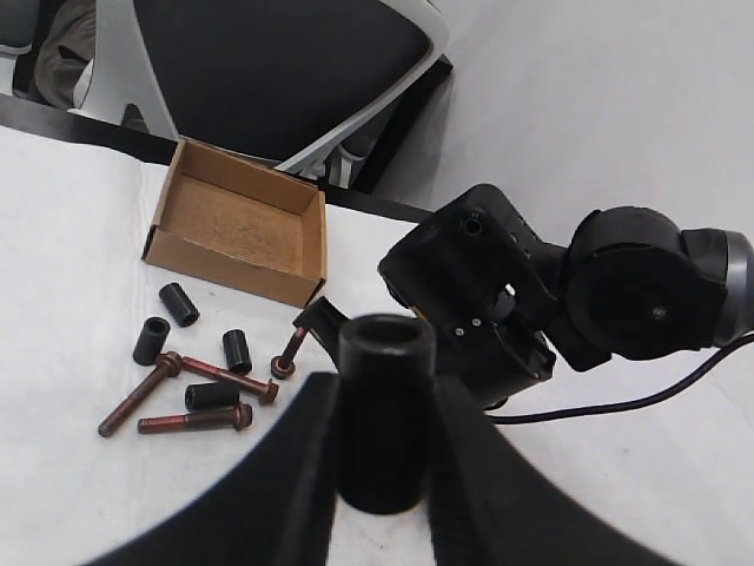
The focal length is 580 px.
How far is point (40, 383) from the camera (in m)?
0.369
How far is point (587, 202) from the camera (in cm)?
107.4
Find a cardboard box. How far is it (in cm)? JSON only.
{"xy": [230, 270], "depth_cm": 49.7}
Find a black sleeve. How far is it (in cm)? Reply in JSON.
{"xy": [387, 454], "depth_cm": 10.6}
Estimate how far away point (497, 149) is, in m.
1.341
